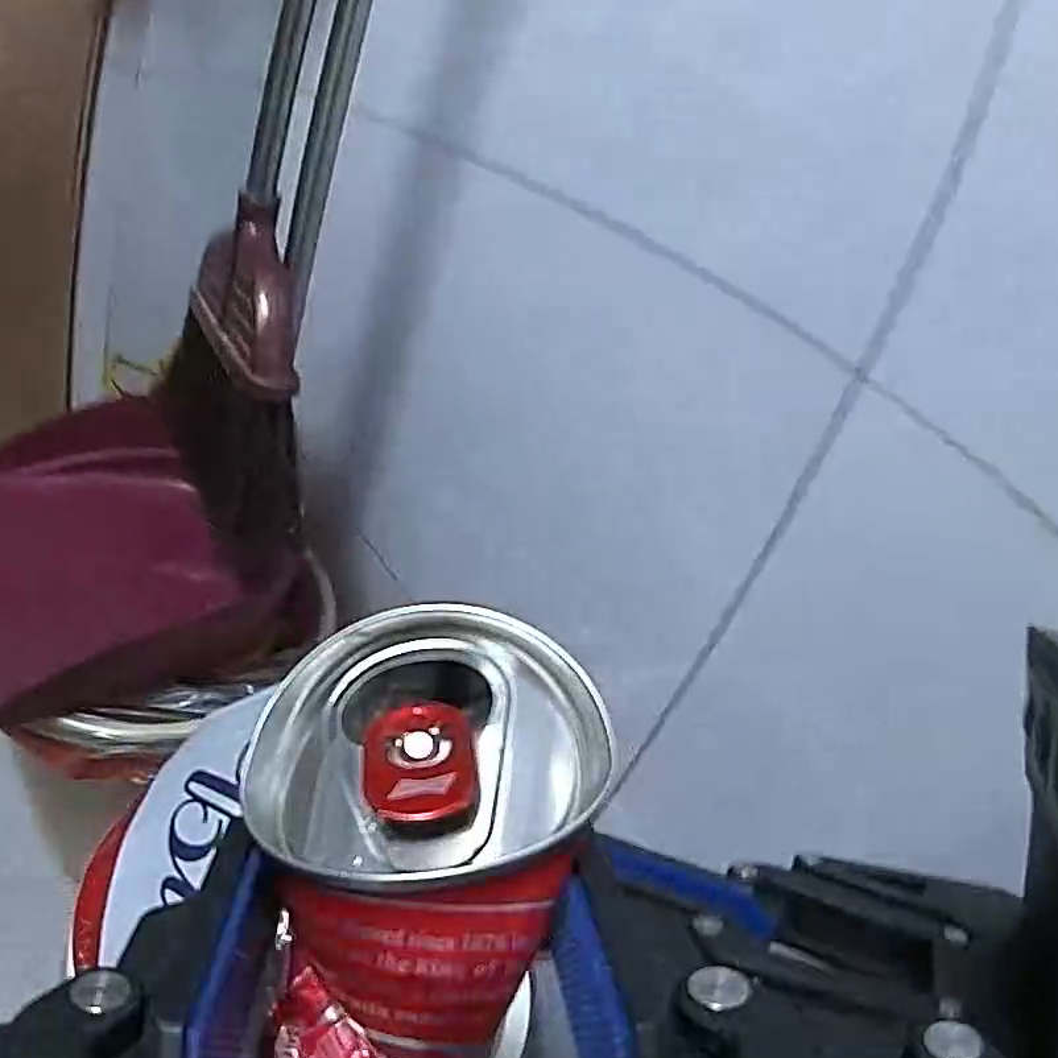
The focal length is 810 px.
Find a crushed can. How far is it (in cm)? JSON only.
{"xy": [433, 763], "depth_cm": 11.0}
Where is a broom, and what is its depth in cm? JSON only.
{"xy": [227, 388], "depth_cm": 45.1}
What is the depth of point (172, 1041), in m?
0.072
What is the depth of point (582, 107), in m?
0.359
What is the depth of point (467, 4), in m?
0.406
